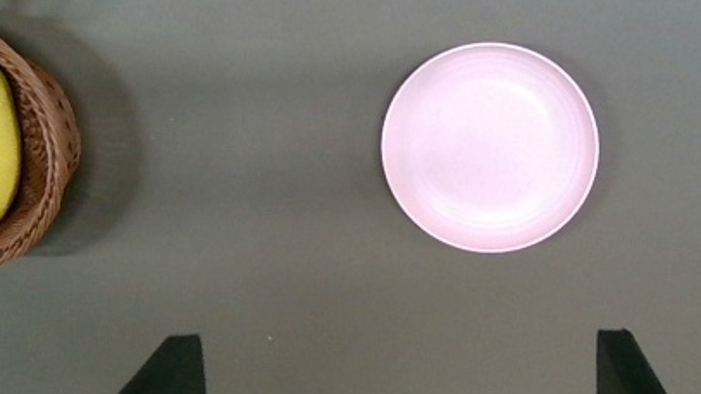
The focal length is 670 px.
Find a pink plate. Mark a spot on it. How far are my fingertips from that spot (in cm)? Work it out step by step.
Where the fingertips would meet: pixel (401, 344), depth ≈ 16.4 cm
Pink plate: pixel (491, 148), depth ≈ 61.6 cm
Forward = object depth - fingertip depth = 61.6 - 16.4 = 45.2 cm
Right of the fingertips ≈ 5.4 cm
Down from the fingertips ≈ -1.7 cm
Distance = √(forward² + right² + down²) = √(45.2² + 5.4² + (-1.7)²) = 45.6 cm
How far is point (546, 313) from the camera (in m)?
0.656
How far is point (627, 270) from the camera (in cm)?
63.9
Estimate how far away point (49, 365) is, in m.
0.718
